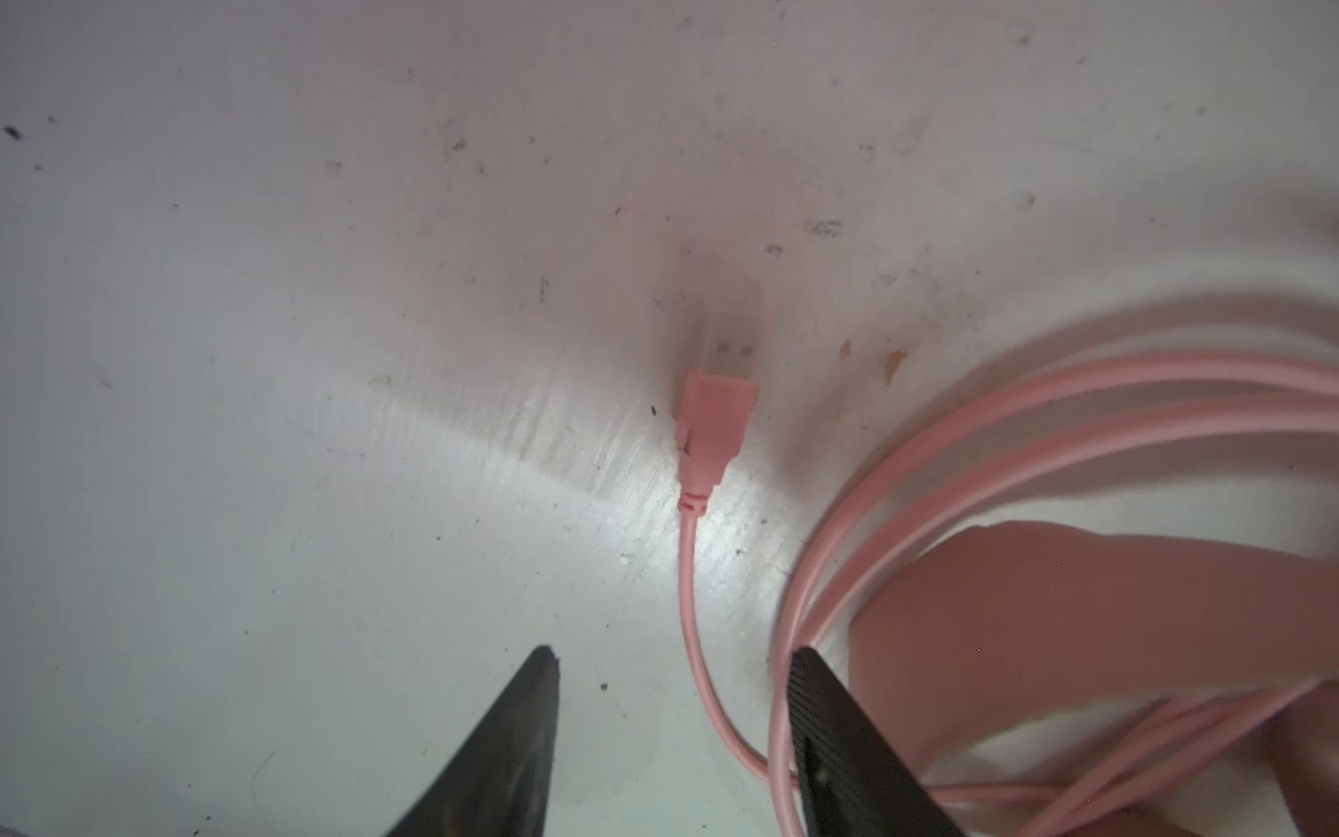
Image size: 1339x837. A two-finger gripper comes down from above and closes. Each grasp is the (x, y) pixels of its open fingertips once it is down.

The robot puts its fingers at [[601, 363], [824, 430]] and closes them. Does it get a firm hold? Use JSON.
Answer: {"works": true}

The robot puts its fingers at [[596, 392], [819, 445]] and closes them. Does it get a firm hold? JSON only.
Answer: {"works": true}

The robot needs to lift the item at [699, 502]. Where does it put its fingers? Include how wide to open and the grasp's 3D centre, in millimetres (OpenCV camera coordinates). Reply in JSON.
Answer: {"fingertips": [[622, 386], [766, 485]], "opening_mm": 44, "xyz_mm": [6, 6, 117]}

